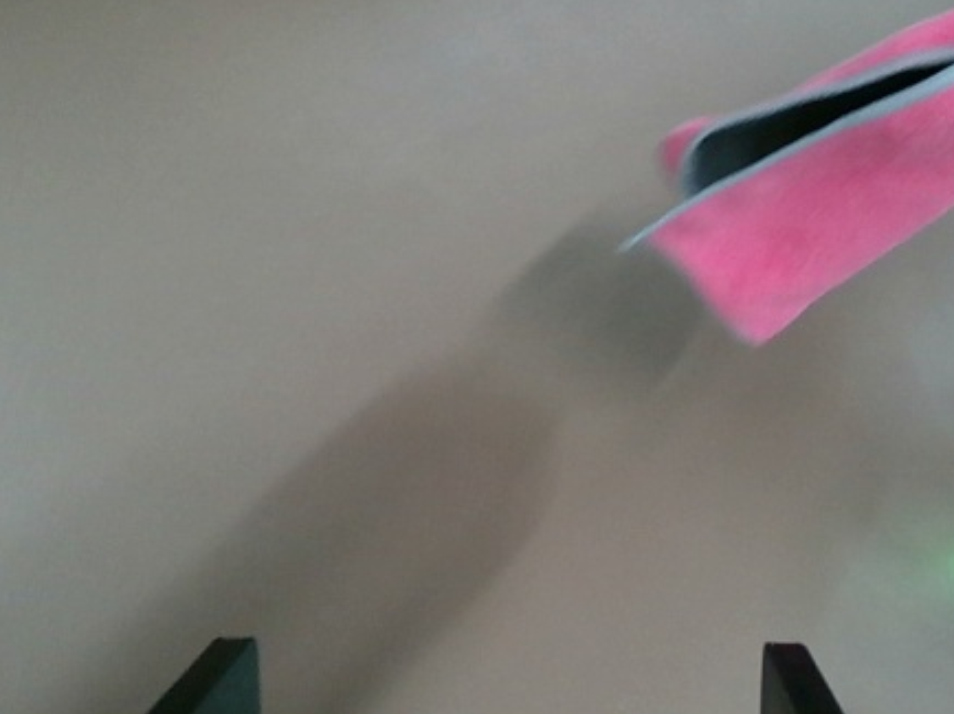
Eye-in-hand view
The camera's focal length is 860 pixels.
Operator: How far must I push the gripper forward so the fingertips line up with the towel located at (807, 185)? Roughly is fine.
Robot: 10 in
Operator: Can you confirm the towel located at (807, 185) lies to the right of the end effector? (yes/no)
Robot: yes
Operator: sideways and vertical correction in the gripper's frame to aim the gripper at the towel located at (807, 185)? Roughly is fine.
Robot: right 5 in, then up 4 in
